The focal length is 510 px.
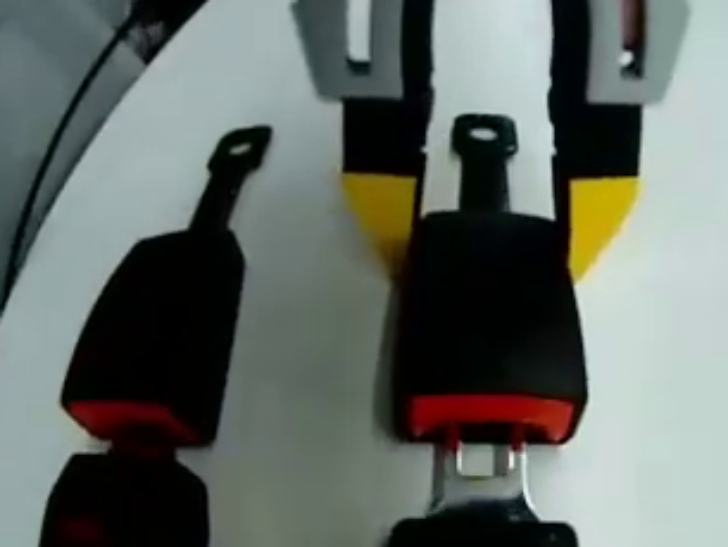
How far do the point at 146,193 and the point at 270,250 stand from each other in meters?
0.091

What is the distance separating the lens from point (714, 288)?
0.159 metres

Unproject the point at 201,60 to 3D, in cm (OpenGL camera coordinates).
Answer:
(-11.8, 15.4, -32.1)

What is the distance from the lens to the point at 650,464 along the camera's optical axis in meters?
0.125

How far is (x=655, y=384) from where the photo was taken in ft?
0.460

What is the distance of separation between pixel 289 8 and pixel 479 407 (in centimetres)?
35.4

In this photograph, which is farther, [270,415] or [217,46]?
[217,46]

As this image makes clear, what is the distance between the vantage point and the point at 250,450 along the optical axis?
14.9 cm

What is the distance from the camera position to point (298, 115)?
9.92 inches

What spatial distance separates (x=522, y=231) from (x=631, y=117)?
5.0cm

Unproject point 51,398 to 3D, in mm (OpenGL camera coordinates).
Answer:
(-132, -41, -176)

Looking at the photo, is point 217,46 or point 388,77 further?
point 217,46

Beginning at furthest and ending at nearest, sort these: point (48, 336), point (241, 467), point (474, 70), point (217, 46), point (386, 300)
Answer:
1. point (217, 46)
2. point (474, 70)
3. point (48, 336)
4. point (386, 300)
5. point (241, 467)

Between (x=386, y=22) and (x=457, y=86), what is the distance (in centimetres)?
15.0

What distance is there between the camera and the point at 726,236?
0.173 m

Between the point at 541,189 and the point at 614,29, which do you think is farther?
the point at 541,189

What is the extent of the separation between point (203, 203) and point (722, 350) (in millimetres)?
211

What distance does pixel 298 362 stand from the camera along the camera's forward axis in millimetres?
164

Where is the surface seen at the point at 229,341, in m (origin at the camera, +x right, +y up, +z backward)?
(-0.046, -0.021, -0.167)

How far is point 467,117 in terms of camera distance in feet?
0.726

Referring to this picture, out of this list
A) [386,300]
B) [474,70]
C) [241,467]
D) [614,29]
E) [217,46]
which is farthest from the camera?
[217,46]

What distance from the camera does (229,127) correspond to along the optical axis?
25.7 cm

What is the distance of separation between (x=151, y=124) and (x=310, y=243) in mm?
161
